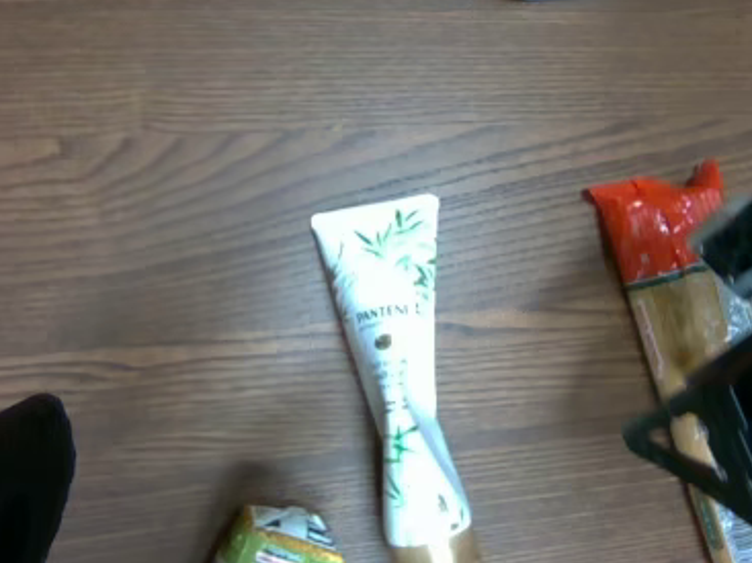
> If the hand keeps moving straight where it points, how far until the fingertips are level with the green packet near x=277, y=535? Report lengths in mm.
about 154 mm
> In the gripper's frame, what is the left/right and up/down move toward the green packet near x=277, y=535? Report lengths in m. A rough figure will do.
left: 0.07 m, down: 0.23 m
